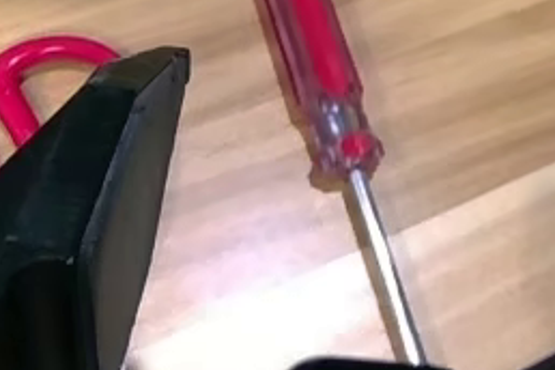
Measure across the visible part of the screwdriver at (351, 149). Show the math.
Real size ≈ 2.1 cm
Opposite edges: (315, 160), (379, 141)
Apparent size = √((379 - 315)² + (160 - 141)²) = 67 px
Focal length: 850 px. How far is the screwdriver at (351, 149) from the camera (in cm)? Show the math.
Distance from the camera = focal length × real size / apparent size = 850 × 2.1 / 67 = 26.6 cm
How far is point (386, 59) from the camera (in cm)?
29.4
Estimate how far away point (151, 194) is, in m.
0.11
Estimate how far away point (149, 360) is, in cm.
24.1
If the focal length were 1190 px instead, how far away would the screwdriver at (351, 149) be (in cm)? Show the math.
Distance from the camera = focal length × real size / apparent size = 1190 × 2.1 / 67 = 37.3 cm
